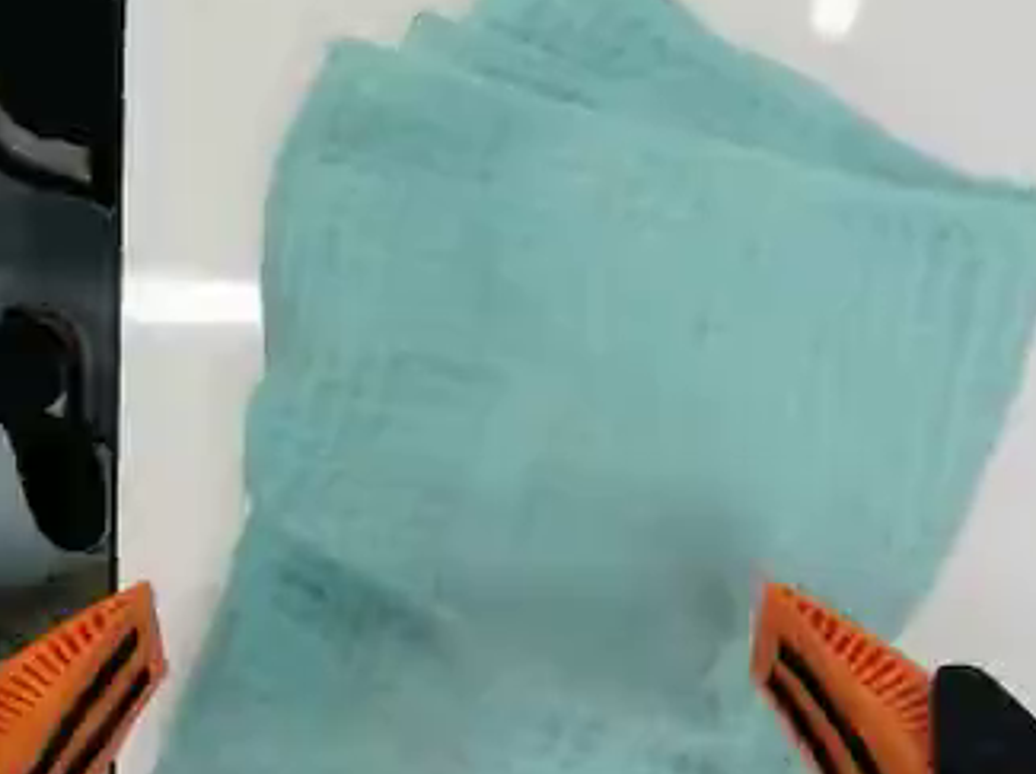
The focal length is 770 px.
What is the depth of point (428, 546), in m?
0.184
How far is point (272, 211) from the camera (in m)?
0.191
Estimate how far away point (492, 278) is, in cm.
18.8
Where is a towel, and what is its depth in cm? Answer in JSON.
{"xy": [642, 332], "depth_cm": 18.9}
